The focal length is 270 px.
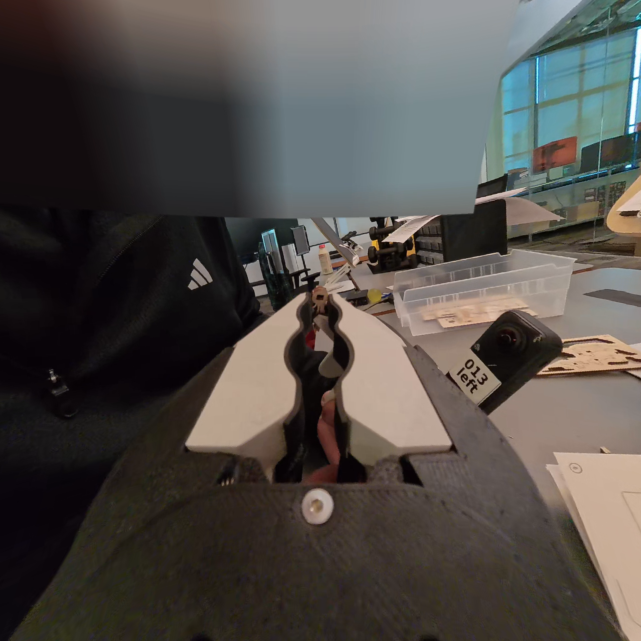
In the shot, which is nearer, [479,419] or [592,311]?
[479,419]

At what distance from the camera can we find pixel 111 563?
42mm

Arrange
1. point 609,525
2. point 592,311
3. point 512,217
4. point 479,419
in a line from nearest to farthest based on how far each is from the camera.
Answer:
point 479,419 → point 609,525 → point 592,311 → point 512,217

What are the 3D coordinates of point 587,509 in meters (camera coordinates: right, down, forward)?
(0.169, 0.120, 0.170)

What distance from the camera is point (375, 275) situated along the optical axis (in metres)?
1.310

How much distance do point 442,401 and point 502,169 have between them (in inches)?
238.45

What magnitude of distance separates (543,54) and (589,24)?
603 mm

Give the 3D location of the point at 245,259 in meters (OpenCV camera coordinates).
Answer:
(-1.089, -0.890, 3.907)

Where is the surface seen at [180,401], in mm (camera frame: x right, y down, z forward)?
(-39, 22, 74)

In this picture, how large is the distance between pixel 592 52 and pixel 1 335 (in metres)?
6.964

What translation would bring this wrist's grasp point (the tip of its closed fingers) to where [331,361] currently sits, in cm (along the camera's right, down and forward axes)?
(0.8, 4.5, 4.3)

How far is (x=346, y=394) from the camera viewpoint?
3.03 inches

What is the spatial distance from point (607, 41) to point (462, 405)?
6992mm

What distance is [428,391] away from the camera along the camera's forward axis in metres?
0.078

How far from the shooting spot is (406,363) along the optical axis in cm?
8.8

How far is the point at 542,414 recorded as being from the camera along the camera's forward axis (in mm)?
290

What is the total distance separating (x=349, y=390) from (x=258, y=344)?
0.036 m

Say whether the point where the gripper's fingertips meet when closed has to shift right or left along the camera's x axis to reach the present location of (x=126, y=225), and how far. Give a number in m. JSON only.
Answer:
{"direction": "left", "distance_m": 0.146}

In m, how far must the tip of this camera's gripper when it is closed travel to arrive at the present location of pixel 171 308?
0.153

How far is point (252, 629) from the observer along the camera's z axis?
0.121 feet

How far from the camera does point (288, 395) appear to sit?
0.250ft

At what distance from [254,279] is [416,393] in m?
4.478

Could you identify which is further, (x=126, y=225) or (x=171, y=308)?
(x=171, y=308)

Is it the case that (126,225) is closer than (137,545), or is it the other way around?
(137,545)

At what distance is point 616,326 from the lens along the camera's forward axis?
41.8 cm

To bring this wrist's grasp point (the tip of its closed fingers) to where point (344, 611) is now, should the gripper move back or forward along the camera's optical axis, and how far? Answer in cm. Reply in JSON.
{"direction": "back", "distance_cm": 11.4}

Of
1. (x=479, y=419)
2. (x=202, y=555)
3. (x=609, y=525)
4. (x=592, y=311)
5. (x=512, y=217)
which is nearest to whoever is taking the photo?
(x=202, y=555)
